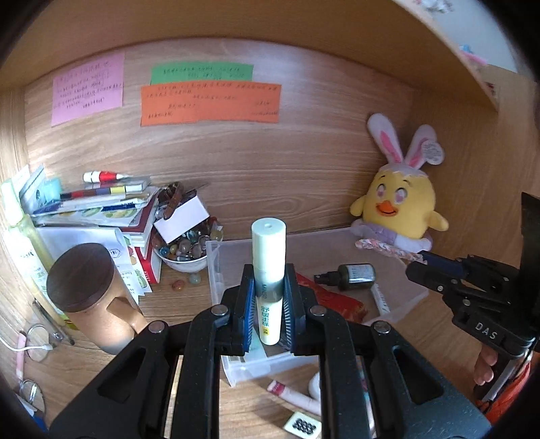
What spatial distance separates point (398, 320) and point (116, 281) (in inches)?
14.09

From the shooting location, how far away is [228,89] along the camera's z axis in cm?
24.9

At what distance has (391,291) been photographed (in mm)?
264

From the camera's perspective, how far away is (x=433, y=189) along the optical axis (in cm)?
29.9

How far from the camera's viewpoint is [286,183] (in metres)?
0.363

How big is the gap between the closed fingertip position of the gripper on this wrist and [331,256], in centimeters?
22.7

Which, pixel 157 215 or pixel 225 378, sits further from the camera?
pixel 157 215

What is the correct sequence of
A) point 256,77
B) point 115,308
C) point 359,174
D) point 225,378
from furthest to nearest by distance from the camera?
point 359,174 → point 256,77 → point 225,378 → point 115,308

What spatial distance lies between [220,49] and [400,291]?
0.430 metres

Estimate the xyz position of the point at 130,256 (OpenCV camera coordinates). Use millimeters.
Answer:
(-178, 47, 218)

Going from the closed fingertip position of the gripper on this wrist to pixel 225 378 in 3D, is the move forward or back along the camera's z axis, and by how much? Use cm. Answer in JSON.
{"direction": "forward", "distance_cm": 4.3}

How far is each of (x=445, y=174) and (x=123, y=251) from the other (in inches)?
21.42

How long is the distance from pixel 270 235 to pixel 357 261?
0.990ft

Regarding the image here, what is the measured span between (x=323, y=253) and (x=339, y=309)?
0.105 m

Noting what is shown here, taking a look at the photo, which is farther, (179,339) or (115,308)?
(115,308)

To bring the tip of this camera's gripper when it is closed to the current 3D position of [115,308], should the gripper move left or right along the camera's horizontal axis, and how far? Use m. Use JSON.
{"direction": "left", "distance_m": 0.140}

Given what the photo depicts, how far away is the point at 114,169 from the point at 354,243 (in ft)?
1.356

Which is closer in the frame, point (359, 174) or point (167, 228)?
point (167, 228)

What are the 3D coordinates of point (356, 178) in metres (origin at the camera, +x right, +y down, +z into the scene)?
(0.180, -0.084, 0.404)

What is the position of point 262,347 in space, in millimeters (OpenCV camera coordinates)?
(-9, 143, 198)

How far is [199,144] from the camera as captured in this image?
28.2 cm

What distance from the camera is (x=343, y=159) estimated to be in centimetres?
37.1

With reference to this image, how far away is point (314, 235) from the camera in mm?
292

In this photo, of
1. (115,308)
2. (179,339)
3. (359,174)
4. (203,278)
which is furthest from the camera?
(359,174)

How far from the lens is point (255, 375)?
0.168 meters

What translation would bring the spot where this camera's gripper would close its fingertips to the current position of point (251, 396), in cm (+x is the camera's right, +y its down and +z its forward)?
(-1.9, 15.2, 2.7)

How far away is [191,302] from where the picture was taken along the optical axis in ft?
0.837
